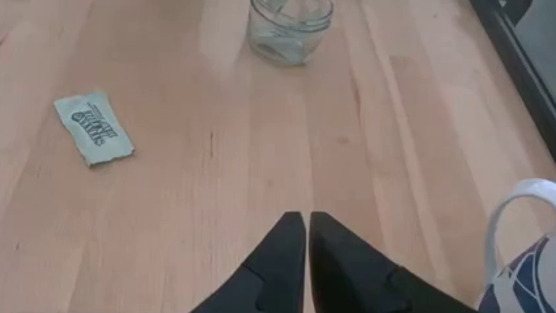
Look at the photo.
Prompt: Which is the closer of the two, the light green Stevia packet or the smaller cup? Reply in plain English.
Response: The light green Stevia packet is in front.

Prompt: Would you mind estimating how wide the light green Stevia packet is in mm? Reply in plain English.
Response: About 31 mm.

